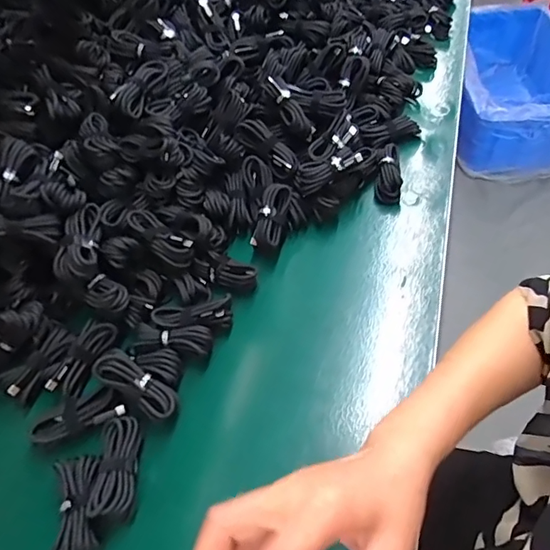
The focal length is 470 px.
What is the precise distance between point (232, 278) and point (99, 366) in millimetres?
146

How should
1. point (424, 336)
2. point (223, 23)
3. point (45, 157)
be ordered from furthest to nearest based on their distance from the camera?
point (223, 23) > point (45, 157) > point (424, 336)

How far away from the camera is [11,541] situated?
46.3cm

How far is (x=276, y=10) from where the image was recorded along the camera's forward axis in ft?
2.168

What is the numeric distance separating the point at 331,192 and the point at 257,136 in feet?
0.343

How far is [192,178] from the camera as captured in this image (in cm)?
53.1

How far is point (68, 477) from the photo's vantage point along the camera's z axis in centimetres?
41.6

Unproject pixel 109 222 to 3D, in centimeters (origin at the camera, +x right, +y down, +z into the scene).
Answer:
(-16.6, -5.5, 51.3)

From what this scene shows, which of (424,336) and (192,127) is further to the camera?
(192,127)

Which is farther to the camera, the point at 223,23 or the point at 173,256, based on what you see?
the point at 223,23

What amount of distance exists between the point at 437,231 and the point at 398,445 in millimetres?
285

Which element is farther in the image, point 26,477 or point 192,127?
point 192,127

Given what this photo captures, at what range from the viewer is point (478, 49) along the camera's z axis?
5.771ft

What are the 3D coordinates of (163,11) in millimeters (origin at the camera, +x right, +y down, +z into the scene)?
(-149, -364, 668)

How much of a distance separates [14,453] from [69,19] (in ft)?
1.646

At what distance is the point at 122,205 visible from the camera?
0.541 m

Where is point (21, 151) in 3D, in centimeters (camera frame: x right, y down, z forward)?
(-24.4, -12.2, 50.1)

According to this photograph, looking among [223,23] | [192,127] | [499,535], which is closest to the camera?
[499,535]

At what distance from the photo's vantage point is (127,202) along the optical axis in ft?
1.770

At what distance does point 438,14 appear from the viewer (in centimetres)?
70.4

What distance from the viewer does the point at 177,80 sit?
583 mm

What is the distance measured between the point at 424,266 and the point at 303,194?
0.154 metres

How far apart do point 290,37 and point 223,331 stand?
426 mm
